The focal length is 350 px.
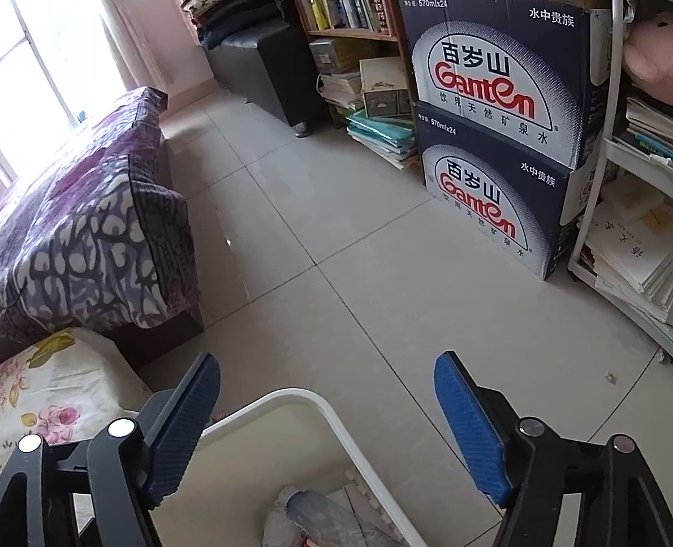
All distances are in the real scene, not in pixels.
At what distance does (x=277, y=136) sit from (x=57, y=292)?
3.292 ft

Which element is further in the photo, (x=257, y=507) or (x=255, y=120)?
(x=255, y=120)

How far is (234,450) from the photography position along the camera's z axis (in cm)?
28.6

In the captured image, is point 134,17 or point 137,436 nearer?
point 137,436

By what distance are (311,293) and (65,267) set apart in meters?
0.47

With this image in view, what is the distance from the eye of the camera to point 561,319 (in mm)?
518

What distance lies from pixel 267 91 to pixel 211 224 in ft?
1.73

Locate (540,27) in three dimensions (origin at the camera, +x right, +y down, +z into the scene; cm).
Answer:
(25.8, -30.7, 29.9)

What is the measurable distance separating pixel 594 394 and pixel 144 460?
596 mm

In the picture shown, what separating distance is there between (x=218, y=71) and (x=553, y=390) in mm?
2223

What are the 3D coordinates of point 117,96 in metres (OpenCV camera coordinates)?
(-1.544, -1.255, 1.881)

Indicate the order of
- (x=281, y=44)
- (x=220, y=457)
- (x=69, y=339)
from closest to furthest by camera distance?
1. (x=220, y=457)
2. (x=69, y=339)
3. (x=281, y=44)

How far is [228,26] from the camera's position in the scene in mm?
1266

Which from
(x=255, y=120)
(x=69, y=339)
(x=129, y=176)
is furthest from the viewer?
(x=255, y=120)

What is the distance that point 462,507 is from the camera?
38.3 centimetres

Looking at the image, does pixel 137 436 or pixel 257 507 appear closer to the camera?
pixel 137 436

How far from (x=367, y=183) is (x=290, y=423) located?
71.9 cm

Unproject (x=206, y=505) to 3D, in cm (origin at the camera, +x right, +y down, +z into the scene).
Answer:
(-14.9, 27.1, 32.0)

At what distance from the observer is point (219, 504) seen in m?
0.34

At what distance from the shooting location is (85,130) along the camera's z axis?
1053 millimetres

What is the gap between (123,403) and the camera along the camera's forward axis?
33.9 cm

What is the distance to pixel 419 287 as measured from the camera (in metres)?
0.65

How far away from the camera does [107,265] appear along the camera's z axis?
45.4 cm
